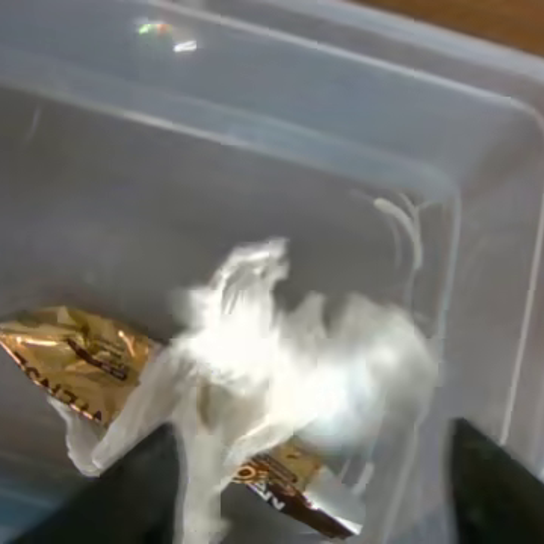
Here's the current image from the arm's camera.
what's the side-to-side gap from the fingers to the shiny gold-brown wrapper seen at (80, 354)
Measure in cm.
left: 9.7

Camera distance of the shiny gold-brown wrapper seen at (80, 354) (cm)? Number only.
20.1

